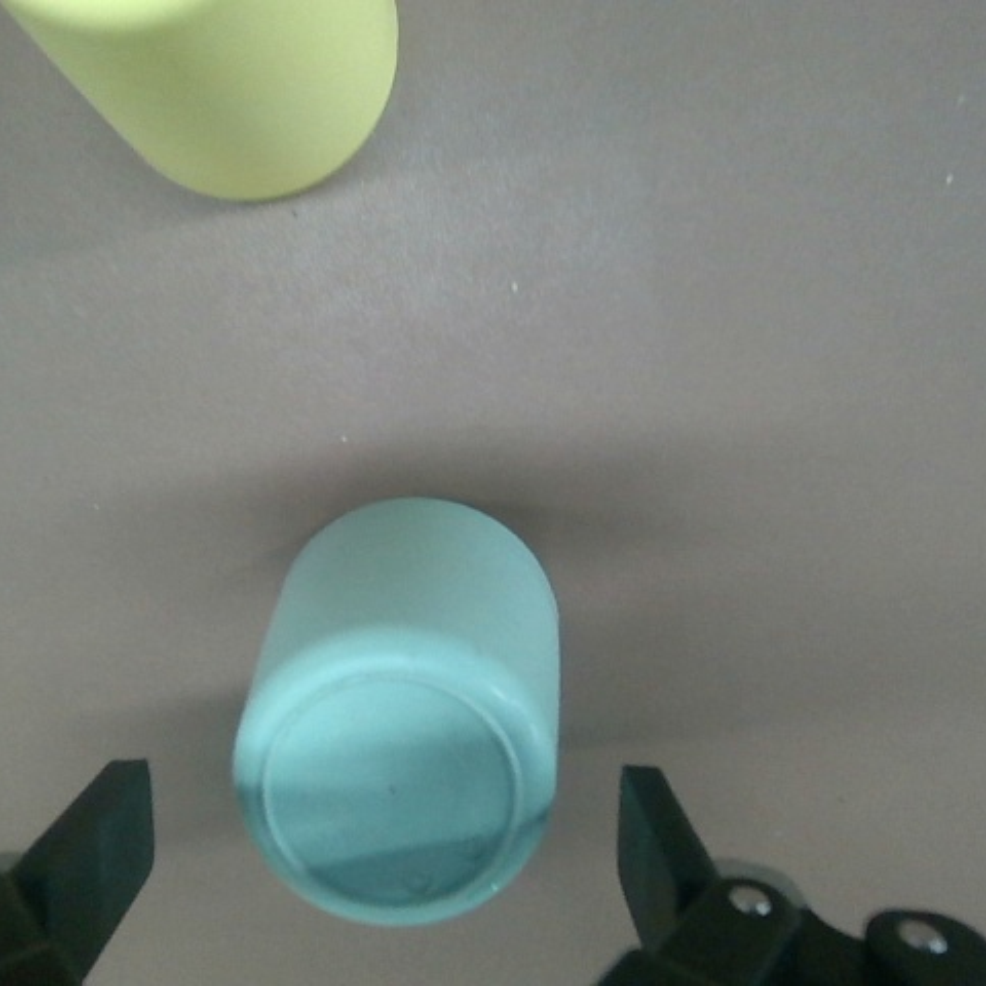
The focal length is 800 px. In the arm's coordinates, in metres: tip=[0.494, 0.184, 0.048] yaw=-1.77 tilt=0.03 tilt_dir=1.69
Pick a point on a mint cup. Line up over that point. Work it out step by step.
Mint cup: pixel (393, 765)
Where the gripper would land: (394, 785)
Gap right in the picture ≈ 0.002 m
Gap up in the picture ≈ 0.019 m
Picture right, in the arm's axes = (cos(yaw), sin(yaw)) = (cos(-1.77), sin(-1.77)) = (-0.198, -0.980)
Picture up, in the arm's axes = (-sin(yaw), cos(yaw)) = (0.980, -0.198)
Move = gap right × picture right + gap up × picture up = 0.002 × (-0.198, -0.980) + 0.019 × (0.980, -0.198) = (0.018, -0.006) m
Goal = tip + move = (0.494, 0.184) + (0.018, -0.006) = (0.512, 0.178) m
Length of the move = √(0.018² + (-0.006)²) = 0.019 m
Lined up to begin with (within 0.02 m)? 0.019 < 0.02, so yes
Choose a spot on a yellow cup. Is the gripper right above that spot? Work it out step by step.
Yellow cup: pixel (243, 97)
Where the gripper would land: (394, 785)
Gap right in the picture ≈ -0.026 m
Gap up in the picture ≈ 0.135 m
Picture right, in the arm's axes = (cos(yaw), sin(yaw)) = (cos(-1.77), sin(-1.77)) = (-0.198, -0.980)
Picture up, in the arm's axes = (-sin(yaw), cos(yaw)) = (0.980, -0.198)
Move = gap right × picture right + gap up × picture up = -0.026 × (-0.198, -0.980) + 0.135 × (0.980, -0.198) = (0.137, -0.001) m
Goal = tip + move = (0.494, 0.184) + (0.137, -0.001) = (0.631, 0.183) m
Length of the move = √(0.137² + (-0.001)²) = 0.137 m
Lined up (within 0.02 m)? 0.137 ≥ 0.02, so no
